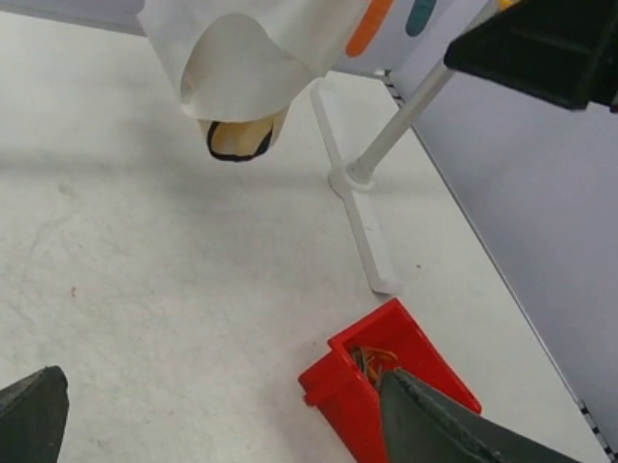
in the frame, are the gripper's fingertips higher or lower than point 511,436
higher
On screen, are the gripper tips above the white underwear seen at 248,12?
no
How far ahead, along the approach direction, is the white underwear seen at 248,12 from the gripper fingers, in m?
0.343
